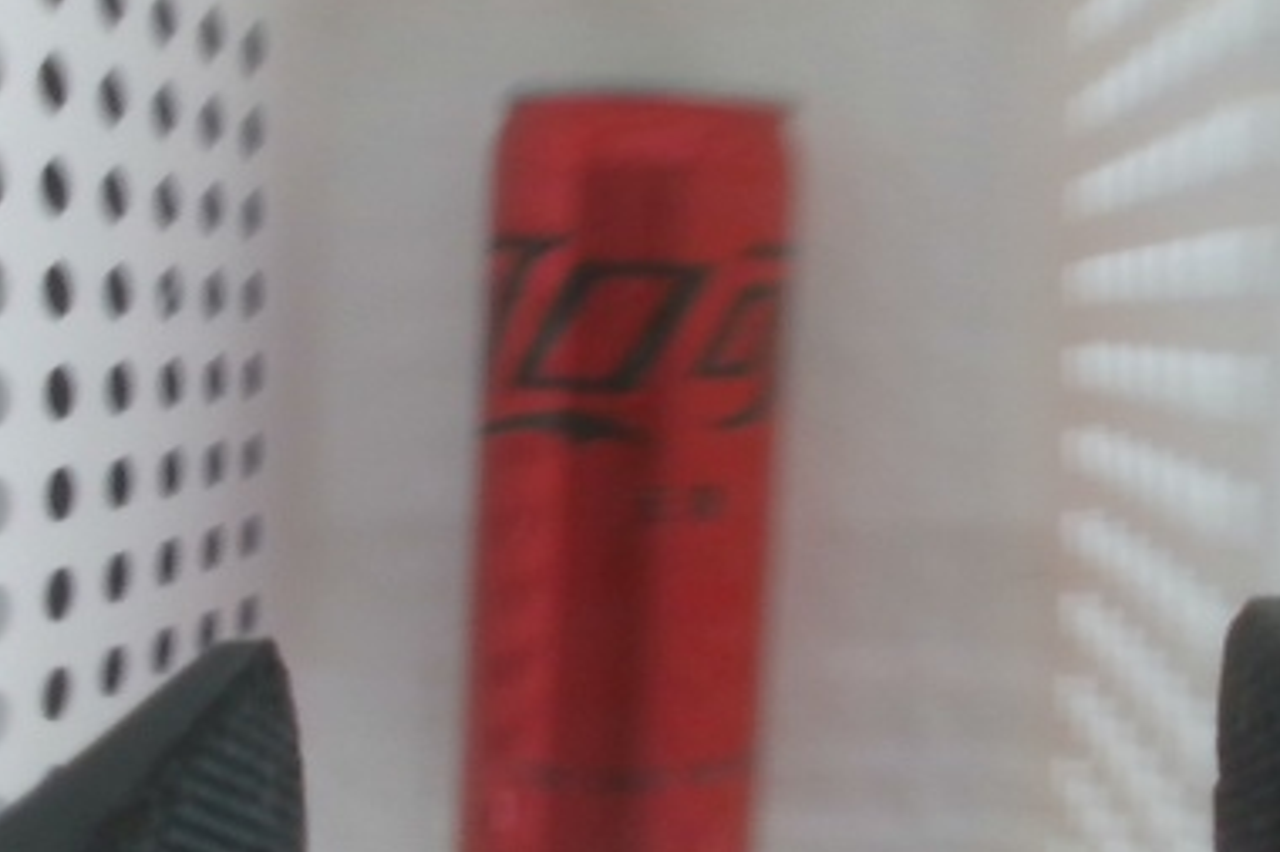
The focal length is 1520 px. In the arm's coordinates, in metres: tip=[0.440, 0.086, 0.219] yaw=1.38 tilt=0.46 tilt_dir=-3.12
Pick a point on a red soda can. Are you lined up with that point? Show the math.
Red soda can: pixel (631, 580)
Spot straight below the gripper: (850, 563)
Error right in the image ~ -0.031 m
Error up in the image ~ 0.002 m
Image right, in the arm's axes = (cos(yaw), sin(yaw)) = (cos(1.38), sin(1.38)) = (0.190, 0.982)
Image up, in the arm's axes = (-sin(yaw), cos(yaw)) = (-0.982, 0.190)
Move = error right * image right + error up * image up = -0.031 * (0.190, 0.982) + 0.002 * (-0.982, 0.190) = (-0.008, -0.030) m
New position = tip + move = (0.440, 0.086) + (-0.008, -0.030) = (0.432, 0.056) m
Distance to move = sqrt((-0.008)**2 + (-0.030)**2) = 0.031 m
Lined up (within 0.02 m)? 0.031 >= 0.02, so no
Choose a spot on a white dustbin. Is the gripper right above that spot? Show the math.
White dustbin: pixel (1177, 247)
Spot straight below the gripper: (850, 563)
Error right in the image ~ 0.053 m
Error up in the image ~ 0.048 m
Image right, in the arm's axes = (cos(yaw), sin(yaw)) = (cos(1.38), sin(1.38)) = (0.190, 0.982)
Image up, in the arm's axes = (-sin(yaw), cos(yaw)) = (-0.982, 0.190)
Move = error right * image right + error up * image up = 0.053 * (0.190, 0.982) + 0.048 * (-0.982, 0.190) = (-0.037, 0.061) m
New position = tip + move = (0.440, 0.086) + (-0.037, 0.061) = (0.403, 0.147) m
Distance to move = sqrt((-0.037)**2 + 0.061**2) = 0.071 m
Lined up (within 0.02 m)? 0.071 >= 0.02, so no
